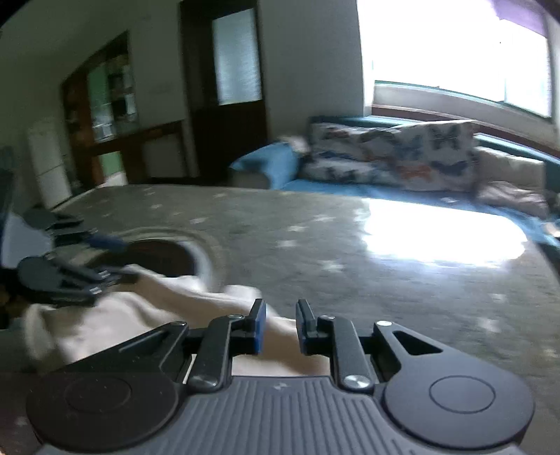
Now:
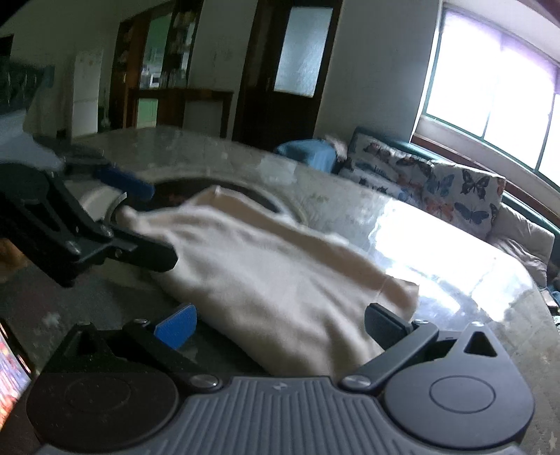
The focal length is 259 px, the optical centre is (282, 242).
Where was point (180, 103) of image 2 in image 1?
[136, 148]
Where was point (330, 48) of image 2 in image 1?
[262, 48]
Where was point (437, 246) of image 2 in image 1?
[390, 241]
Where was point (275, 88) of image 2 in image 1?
[222, 103]
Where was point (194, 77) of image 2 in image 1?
[143, 117]
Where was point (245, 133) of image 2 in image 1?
[204, 158]
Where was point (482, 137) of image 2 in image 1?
[438, 87]
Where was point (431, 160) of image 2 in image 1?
[393, 126]
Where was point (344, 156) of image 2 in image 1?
[304, 151]
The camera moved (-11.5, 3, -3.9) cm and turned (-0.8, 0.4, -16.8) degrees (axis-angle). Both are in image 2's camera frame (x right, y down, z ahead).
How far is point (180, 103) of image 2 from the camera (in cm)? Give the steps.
Match in image 1: (136, 148)
Lens distortion: too large to triangulate
Depth by eye ≈ 253.2 cm
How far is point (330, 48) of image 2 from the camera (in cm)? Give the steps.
Match in image 1: (262, 48)
Lens distortion: too large to triangulate
Depth by eye ≈ 167.4 cm
